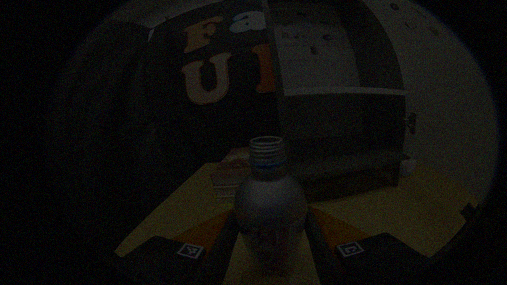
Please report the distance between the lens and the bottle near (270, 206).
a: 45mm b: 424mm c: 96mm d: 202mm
c
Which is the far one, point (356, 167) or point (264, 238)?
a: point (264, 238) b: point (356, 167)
b
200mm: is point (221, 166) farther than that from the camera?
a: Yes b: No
a
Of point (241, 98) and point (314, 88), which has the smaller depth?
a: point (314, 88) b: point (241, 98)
a
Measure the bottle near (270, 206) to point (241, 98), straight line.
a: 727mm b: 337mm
a
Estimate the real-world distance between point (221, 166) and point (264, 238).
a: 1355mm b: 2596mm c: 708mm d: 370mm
d
